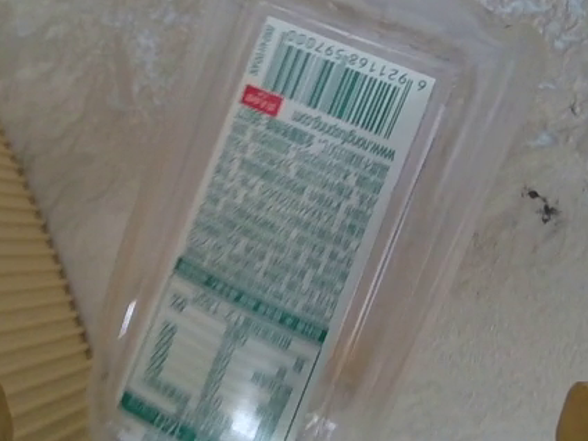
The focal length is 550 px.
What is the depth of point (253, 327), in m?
0.085
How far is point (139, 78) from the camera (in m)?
0.167
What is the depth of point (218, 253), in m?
0.085
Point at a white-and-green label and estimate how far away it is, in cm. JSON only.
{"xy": [325, 119], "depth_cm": 7.7}
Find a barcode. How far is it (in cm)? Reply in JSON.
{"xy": [321, 82], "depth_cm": 7.7}
